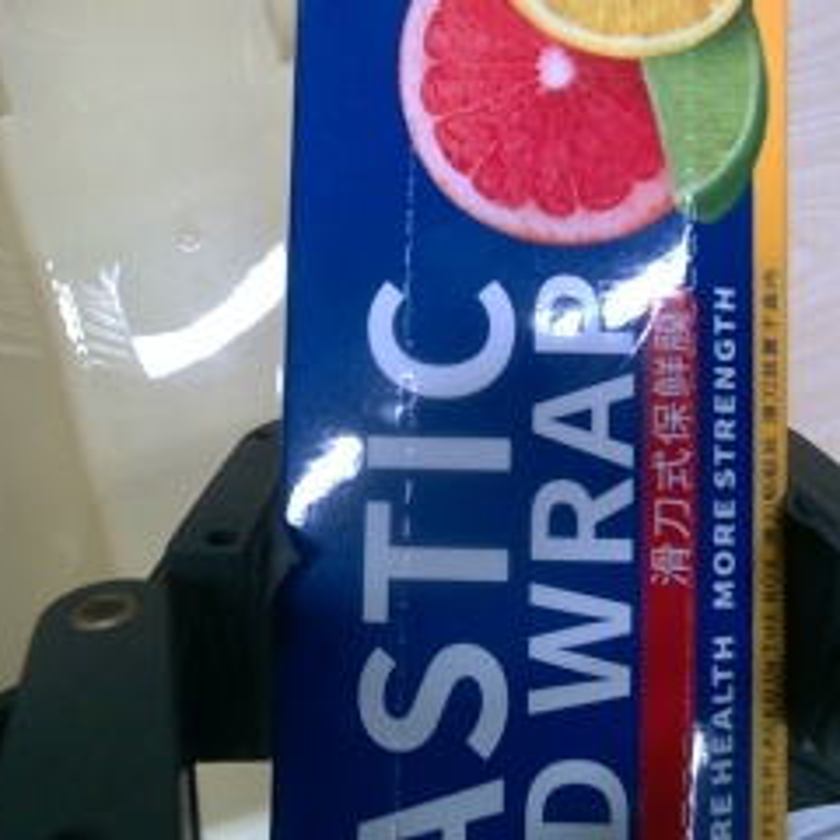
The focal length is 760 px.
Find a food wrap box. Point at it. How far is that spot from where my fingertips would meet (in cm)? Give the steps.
Where the fingertips would meet: at (502, 470), depth ≈ 11.4 cm
Food wrap box: at (537, 428), depth ≈ 7.9 cm
Forward = object depth - fingertip depth = 7.9 - 11.4 = -3.5 cm
Right of the fingertips ≈ 0.1 cm
Down from the fingertips ≈ -0.7 cm
Straight-line distance = √(forward² + right² + down²) = √((-3.5)² + 0.1² + (-0.7)²) = 3.6 cm
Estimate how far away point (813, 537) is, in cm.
7.6
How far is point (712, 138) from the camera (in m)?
0.080
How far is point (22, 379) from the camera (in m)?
0.295
